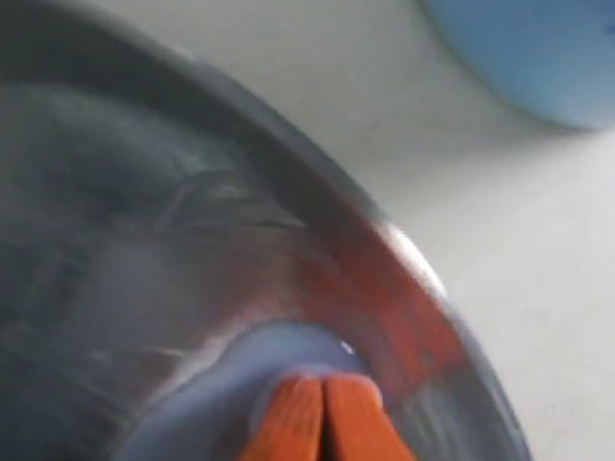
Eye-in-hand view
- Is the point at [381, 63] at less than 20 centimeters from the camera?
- yes
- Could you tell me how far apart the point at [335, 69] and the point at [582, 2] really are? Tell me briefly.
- I get 4.3 centimeters.
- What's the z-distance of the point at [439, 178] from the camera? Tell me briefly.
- 13.1 centimeters.
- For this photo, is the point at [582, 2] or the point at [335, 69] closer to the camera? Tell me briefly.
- I'd say the point at [582, 2].
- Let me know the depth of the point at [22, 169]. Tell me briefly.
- About 10.7 centimeters from the camera.
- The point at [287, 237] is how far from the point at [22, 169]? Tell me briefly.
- Estimated: 4.1 centimeters.
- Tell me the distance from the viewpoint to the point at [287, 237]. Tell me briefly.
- Close to 11.8 centimeters.
